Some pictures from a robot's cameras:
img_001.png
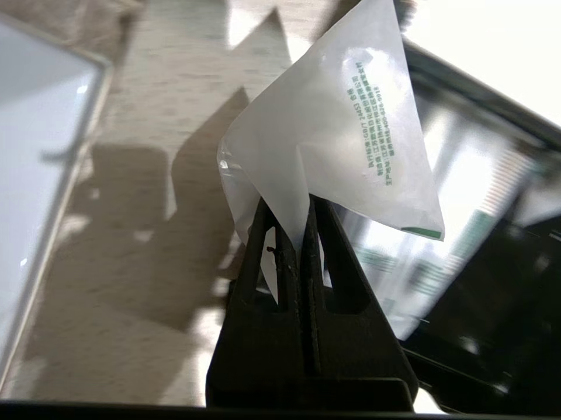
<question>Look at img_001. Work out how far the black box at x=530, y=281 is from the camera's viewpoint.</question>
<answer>around 0.240 m</answer>
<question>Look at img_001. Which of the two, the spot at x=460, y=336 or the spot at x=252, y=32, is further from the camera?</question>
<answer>the spot at x=460, y=336</answer>
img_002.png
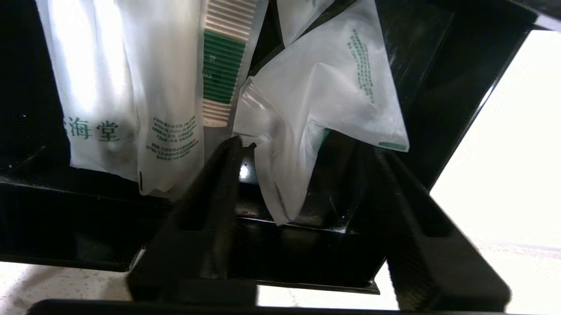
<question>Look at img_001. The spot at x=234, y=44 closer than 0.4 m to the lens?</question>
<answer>yep</answer>
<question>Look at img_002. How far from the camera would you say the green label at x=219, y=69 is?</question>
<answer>around 0.122 m</answer>
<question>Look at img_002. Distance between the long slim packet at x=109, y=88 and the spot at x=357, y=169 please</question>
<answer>around 0.129 m</answer>
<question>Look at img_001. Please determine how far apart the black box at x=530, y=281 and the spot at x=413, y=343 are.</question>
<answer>around 0.081 m</answer>
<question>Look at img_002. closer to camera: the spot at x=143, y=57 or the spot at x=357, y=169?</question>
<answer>the spot at x=143, y=57</answer>
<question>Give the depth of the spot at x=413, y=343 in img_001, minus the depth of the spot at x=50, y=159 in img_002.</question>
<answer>0.097 m</answer>
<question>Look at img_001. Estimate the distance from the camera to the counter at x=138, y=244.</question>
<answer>around 0.214 m</answer>
